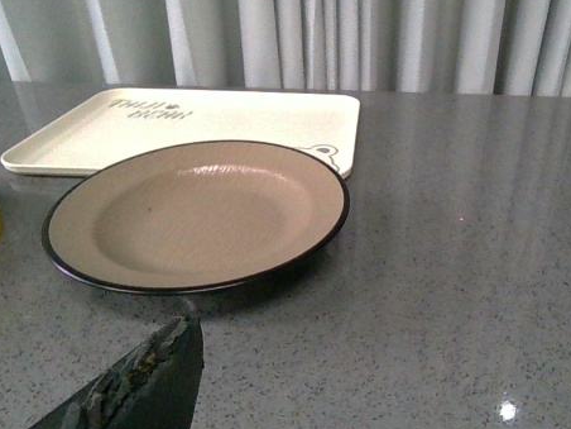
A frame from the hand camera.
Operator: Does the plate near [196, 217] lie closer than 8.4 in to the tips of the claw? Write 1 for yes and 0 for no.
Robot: 0
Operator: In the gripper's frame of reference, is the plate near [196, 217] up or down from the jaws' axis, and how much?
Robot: 5.6 in down
